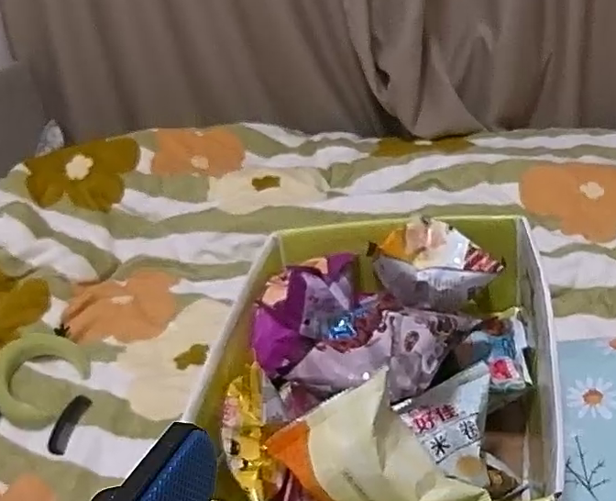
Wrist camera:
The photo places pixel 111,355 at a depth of 100.1 cm.
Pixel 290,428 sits 37.2 cm from the camera.
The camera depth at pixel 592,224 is 100.7 cm.
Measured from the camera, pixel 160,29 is 135.2 cm away.
